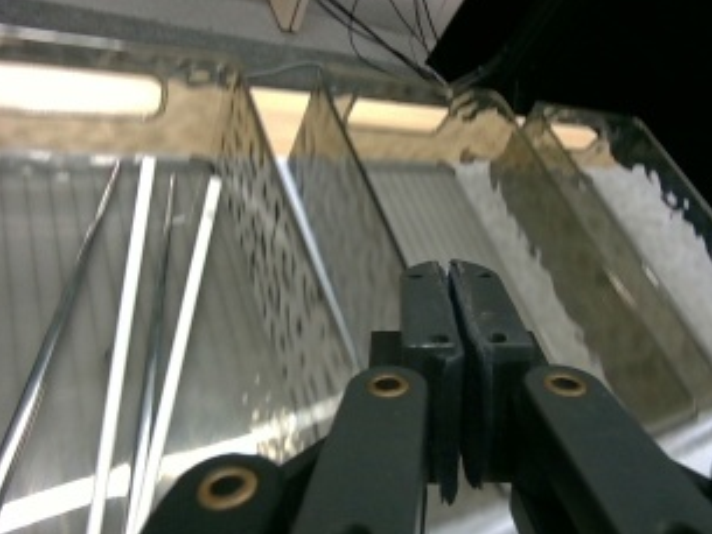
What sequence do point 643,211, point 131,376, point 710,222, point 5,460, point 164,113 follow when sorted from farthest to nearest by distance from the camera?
point 643,211
point 710,222
point 164,113
point 131,376
point 5,460

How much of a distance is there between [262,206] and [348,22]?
1786 millimetres

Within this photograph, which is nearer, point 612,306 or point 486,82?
point 612,306

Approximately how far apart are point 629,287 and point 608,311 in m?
0.041

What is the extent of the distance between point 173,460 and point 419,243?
0.693 ft

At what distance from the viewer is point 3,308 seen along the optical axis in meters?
0.241

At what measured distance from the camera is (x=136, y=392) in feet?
0.786

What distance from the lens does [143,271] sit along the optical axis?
27.4 centimetres

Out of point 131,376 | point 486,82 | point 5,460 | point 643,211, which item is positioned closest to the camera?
point 5,460

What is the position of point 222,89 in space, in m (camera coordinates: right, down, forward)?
(-0.074, -0.100, 0.293)

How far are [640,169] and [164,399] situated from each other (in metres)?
0.459

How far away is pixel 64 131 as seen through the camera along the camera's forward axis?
0.290 meters

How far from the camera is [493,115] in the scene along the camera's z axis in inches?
15.19

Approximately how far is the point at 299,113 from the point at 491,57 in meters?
1.337

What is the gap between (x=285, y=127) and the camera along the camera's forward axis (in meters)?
0.380

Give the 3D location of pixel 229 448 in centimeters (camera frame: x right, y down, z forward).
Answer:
(-5.8, 8.4, 24.0)

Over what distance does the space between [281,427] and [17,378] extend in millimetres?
114

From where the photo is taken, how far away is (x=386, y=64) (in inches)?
71.01

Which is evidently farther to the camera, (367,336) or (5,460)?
(367,336)

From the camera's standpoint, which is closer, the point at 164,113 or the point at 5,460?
the point at 5,460

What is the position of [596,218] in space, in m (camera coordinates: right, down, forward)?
(0.176, -0.036, 0.356)

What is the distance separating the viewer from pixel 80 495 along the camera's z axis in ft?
0.689

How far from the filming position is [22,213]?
27.1cm
